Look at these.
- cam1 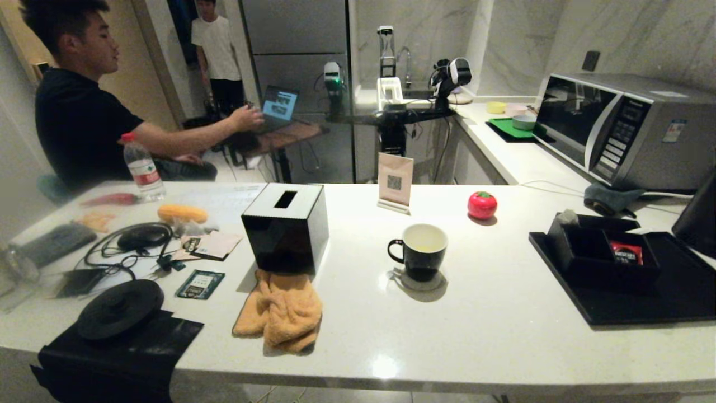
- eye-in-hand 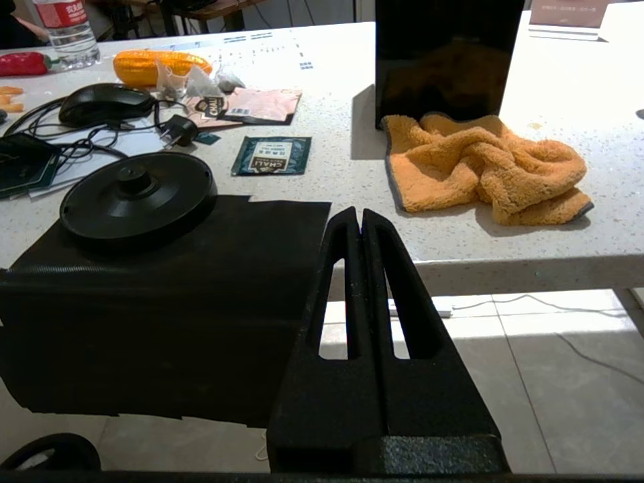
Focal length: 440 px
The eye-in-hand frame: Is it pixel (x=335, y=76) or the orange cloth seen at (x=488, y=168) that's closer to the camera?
The closer one is the orange cloth seen at (x=488, y=168).
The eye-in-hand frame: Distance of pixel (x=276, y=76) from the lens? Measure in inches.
About 24.6 inches.
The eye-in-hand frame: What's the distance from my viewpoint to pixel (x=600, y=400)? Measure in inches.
43.4 inches.
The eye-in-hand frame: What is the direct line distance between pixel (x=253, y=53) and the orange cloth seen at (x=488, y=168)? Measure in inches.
It comes to 19.3 inches.
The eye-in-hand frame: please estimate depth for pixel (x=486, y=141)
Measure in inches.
The depth is 14.4 inches.
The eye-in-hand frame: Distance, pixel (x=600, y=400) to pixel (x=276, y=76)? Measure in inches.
I get 44.1 inches.
